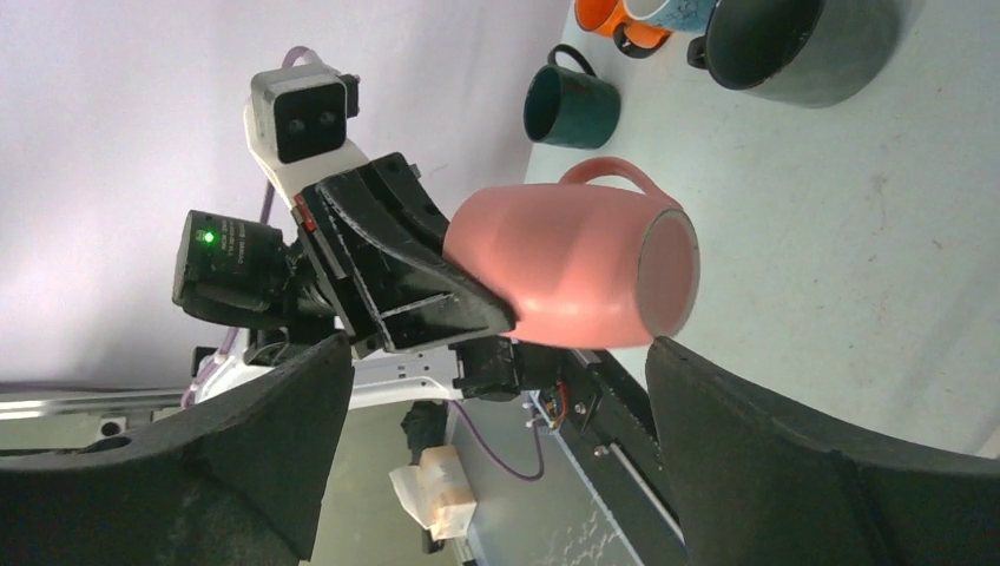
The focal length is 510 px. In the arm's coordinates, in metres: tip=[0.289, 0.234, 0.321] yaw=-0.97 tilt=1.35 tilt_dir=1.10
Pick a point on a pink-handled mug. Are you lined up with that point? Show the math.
Pink-handled mug: pixel (581, 248)
Going straight down, the gripper lands at: (996, 346)
Gap right in the image ≈ -0.036 m
Gap up in the image ≈ 0.039 m
Image right, in the arm's axes = (cos(yaw), sin(yaw)) = (cos(-0.97), sin(-0.97)) = (0.565, -0.825)
Image up, in the arm's axes = (-sin(yaw), cos(yaw)) = (0.825, 0.565)
Move = gap right · image right + gap up · image up = -0.036 · (0.565, -0.825) + 0.039 · (0.825, 0.565) = (0.012, 0.052) m
Target = tip + move = (0.289, 0.234) + (0.012, 0.052) = (0.301, 0.286) m
Distance to move = √(0.012² + 0.052²) = 0.053 m
Lined up (within 0.02 m)? 0.053 ≥ 0.02, so no
